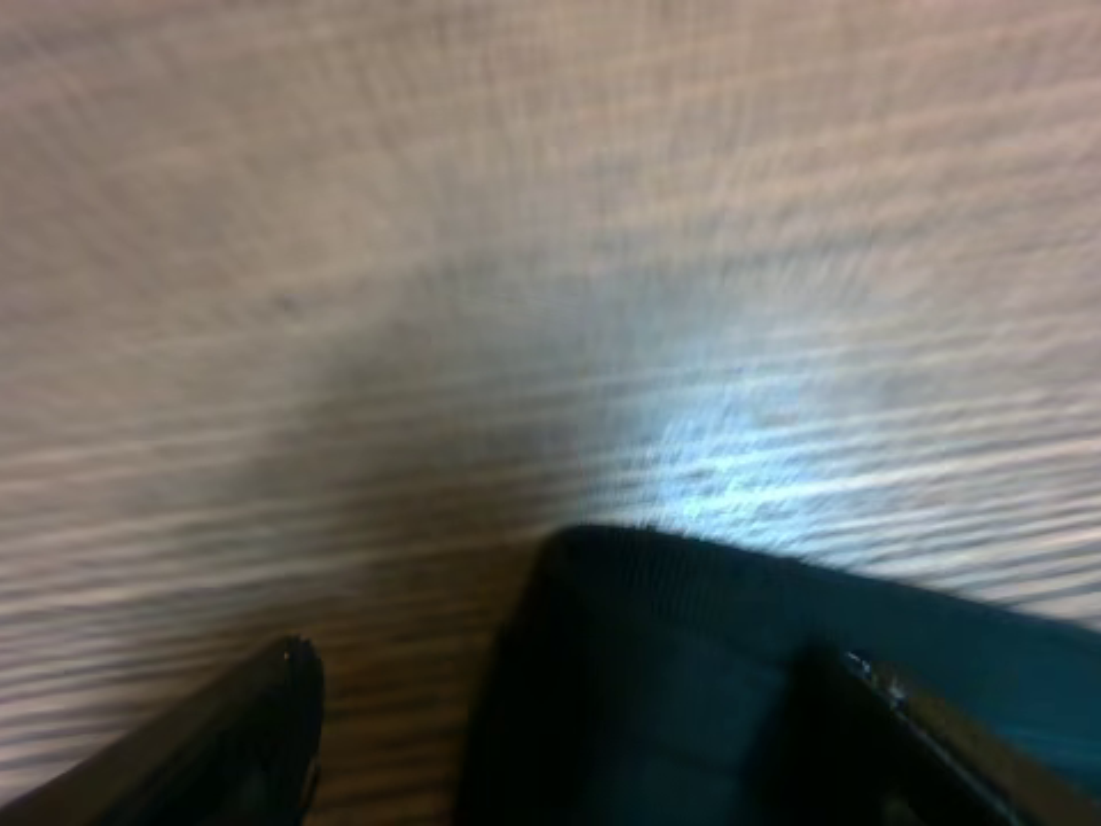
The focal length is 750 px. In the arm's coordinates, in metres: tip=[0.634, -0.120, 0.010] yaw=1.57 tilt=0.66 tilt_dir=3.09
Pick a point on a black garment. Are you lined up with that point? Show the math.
Black garment: at (636, 730)
Where the gripper would land if lowered vertically: (573, 675)
Gap right in the picture ≈ 0.008 m
Gap up in the picture ≈ -0.007 m
Picture right, in the arm's axes = (cos(yaw), sin(yaw)) = (cos(1.57), sin(1.57)) = (0.001, 1.000)
Picture up, in the arm's axes = (-sin(yaw), cos(yaw)) = (-1.000, 0.001)
Move = gap right * picture right + gap up * picture up = 0.008 * (0.001, 1.000) + (-0.007) * (-1.000, 0.001) = (0.007, 0.008) m
New position = tip + move = (0.634, -0.120) + (0.007, 0.008) = (0.641, -0.112) m
Length of the move = sqrt(0.007^2 + 0.008^2) = 0.011 m
Lined up (within 0.02 m)? 0.011 < 0.02, so yes
